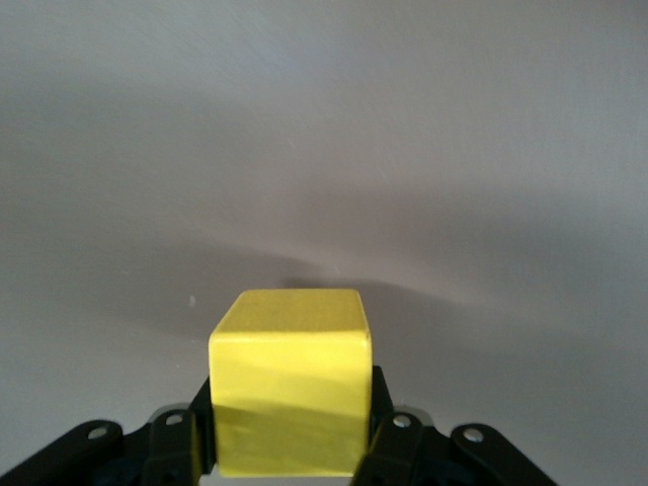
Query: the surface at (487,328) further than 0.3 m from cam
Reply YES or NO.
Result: NO
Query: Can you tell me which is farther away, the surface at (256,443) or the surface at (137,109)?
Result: I'd go with the surface at (137,109).
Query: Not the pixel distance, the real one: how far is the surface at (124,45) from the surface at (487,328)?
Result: Straight line: 0.216 m.
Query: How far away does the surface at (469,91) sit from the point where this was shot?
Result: It's 0.164 m away.
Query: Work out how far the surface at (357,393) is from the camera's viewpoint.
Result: 0.126 m.
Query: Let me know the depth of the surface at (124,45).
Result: Estimated at 0.172 m.
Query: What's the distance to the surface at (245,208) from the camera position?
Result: Depth: 0.189 m.
